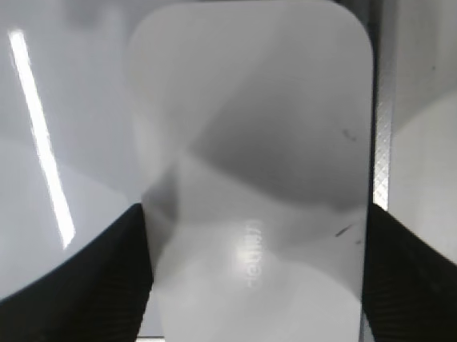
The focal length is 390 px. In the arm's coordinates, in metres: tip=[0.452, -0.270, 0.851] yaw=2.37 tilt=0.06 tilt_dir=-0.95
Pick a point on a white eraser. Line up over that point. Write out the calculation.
White eraser: pixel (252, 169)
Going straight down, the gripper lands at: (254, 228)
Gap right in the image ≈ 0.000 m
Gap up in the image ≈ 0.025 m
Image right, in the arm's axes = (cos(yaw), sin(yaw)) = (cos(2.37), sin(2.37)) = (-0.717, 0.697)
Image up, in the arm's axes = (-sin(yaw), cos(yaw)) = (-0.697, -0.717)
Move = gap right · image right + gap up · image up = 0.000 · (-0.717, 0.697) + 0.025 · (-0.697, -0.717) = (-0.017, -0.018) m
Target = tip + move = (0.452, -0.270) + (-0.017, -0.018) = (0.435, -0.288) m
Length of the move = √((-0.017)² + (-0.018)²) = 0.025 m
Lined up to begin with (within 0.02 m)? 0.025 ≥ 0.02, so no
